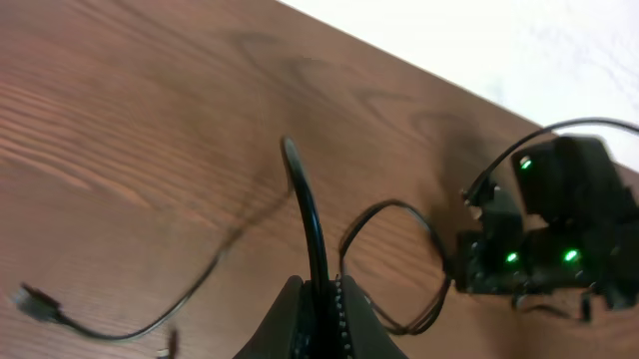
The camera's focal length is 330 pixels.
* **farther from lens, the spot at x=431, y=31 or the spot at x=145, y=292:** spot at x=431, y=31
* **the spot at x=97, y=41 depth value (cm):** 38
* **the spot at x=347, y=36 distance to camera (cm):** 51
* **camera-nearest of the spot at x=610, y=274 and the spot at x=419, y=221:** spot at x=610, y=274
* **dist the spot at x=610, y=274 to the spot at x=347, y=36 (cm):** 44
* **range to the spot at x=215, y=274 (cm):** 35
